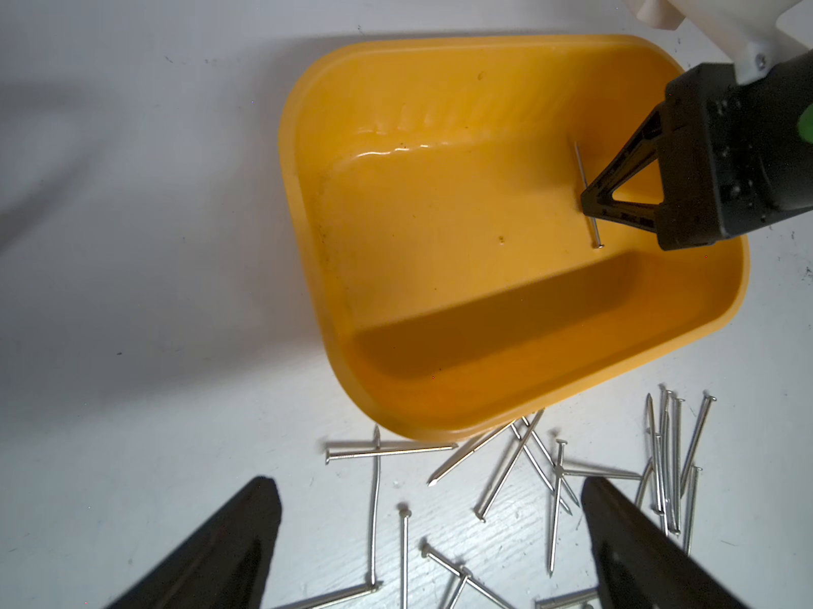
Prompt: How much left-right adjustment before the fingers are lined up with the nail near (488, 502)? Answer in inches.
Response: right by 1.2 inches

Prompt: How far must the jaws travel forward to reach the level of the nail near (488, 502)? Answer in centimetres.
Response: about 6.5 centimetres

